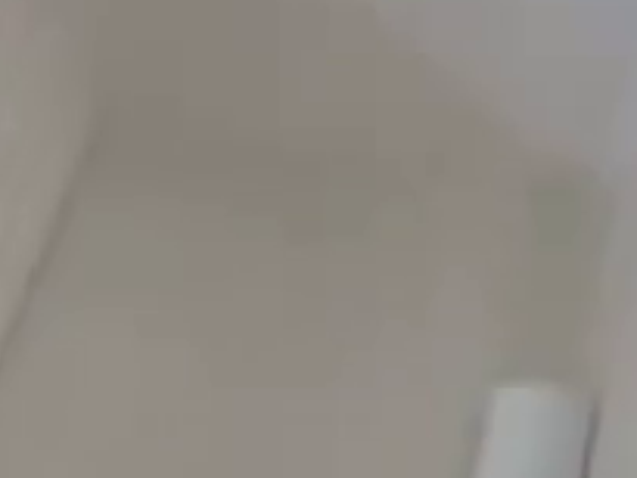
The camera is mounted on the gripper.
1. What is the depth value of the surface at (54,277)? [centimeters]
49.1 cm.
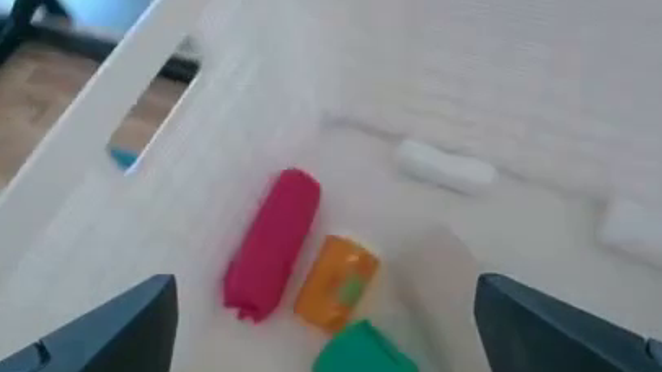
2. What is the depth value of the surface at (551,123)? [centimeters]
35.9 cm.
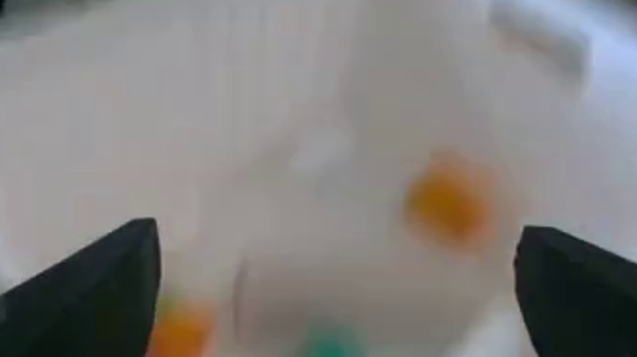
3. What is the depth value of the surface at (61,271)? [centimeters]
8.3 cm.
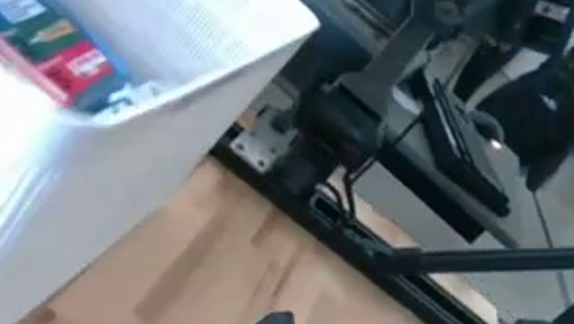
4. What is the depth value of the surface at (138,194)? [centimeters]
41.7 cm.
